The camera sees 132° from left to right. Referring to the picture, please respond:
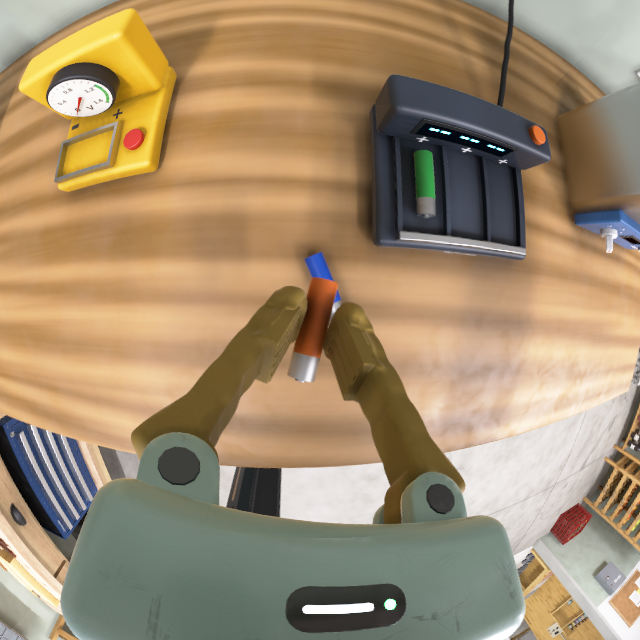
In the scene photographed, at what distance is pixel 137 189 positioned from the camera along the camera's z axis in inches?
7.01

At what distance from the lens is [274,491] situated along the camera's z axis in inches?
22.57

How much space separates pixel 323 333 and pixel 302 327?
0.010 metres

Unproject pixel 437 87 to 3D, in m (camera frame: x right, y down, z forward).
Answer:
(0.079, -0.157, 0.129)

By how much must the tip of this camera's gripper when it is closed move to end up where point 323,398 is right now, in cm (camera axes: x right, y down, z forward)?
(0.5, 6.5, 8.8)

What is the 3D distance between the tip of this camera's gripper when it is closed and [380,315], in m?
0.094

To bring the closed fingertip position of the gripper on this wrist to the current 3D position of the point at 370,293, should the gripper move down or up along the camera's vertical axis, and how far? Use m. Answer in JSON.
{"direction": "up", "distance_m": 0.020}

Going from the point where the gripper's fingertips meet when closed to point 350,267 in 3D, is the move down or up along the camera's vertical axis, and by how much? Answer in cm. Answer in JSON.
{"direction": "up", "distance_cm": 4.0}

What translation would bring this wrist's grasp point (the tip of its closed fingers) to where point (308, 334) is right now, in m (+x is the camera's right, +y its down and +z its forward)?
(-0.003, 0.007, -0.007)

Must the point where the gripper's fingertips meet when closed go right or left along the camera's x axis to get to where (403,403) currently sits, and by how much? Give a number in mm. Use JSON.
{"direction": "right", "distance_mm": 31}

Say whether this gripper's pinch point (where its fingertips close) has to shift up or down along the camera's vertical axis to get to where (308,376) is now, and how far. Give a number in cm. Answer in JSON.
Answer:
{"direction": "down", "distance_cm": 2.7}

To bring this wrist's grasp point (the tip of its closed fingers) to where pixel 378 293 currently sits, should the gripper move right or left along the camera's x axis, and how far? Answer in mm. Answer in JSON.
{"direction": "right", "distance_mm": 48}

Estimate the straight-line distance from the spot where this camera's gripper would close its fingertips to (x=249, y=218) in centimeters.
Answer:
10.7

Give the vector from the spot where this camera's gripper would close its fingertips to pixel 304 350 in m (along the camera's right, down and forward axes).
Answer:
(-0.005, 0.014, -0.007)

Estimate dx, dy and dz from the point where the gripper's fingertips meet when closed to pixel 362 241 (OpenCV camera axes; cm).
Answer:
(3.4, -6.0, 6.8)

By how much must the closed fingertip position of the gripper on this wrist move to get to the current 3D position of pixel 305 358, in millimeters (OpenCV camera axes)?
(-5, 18, -7)

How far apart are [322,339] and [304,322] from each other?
12 millimetres

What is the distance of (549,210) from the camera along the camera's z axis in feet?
0.697

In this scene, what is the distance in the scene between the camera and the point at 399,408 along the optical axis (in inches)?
3.43

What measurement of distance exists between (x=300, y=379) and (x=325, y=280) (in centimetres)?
4.8
